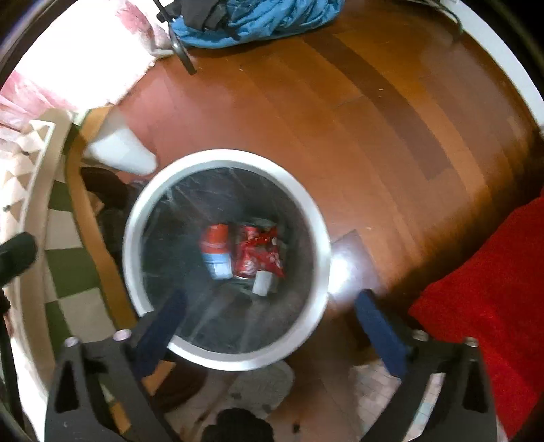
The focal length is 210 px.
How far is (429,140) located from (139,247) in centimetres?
68.7

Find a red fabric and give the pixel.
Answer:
[493,306]

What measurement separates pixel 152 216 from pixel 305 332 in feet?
0.752

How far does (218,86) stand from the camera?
52.5 centimetres

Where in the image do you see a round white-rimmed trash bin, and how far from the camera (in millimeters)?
(308,204), 193 millimeters

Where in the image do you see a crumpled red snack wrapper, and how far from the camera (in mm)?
(258,252), 403 mm

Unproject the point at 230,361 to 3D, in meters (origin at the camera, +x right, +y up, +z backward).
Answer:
(-0.043, -0.143, -0.195)

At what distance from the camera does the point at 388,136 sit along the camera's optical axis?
434 mm

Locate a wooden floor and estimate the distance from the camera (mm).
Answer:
(391,119), 434 mm

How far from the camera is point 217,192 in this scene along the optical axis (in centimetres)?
29.4

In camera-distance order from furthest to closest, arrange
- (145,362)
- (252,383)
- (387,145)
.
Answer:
(387,145) → (252,383) → (145,362)

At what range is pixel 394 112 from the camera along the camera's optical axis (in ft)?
1.419

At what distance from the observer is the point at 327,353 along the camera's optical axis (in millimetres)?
429

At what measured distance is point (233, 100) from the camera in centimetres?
51.2

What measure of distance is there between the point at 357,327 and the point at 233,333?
316 millimetres

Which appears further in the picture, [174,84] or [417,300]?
[174,84]

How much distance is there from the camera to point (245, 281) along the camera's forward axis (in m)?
0.421

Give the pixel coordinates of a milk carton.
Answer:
[215, 252]

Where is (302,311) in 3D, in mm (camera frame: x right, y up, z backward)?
(34, -83, -205)

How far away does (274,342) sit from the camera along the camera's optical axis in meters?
0.203

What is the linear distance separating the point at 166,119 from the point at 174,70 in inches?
10.35

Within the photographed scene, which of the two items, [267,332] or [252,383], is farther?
[252,383]
